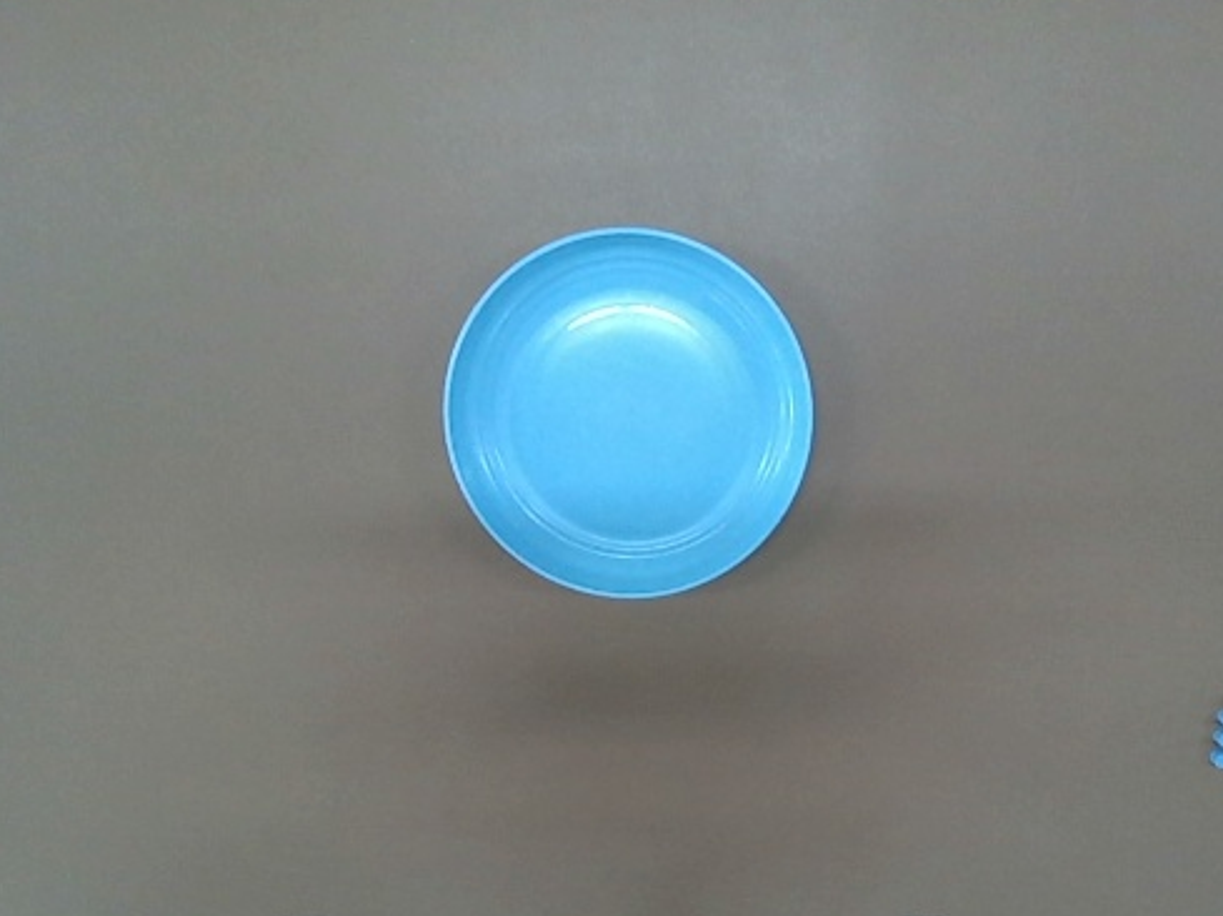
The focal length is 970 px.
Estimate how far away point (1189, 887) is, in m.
0.619
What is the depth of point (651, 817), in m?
0.610
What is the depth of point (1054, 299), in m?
0.524
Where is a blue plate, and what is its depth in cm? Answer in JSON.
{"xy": [629, 406], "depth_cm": 53.6}
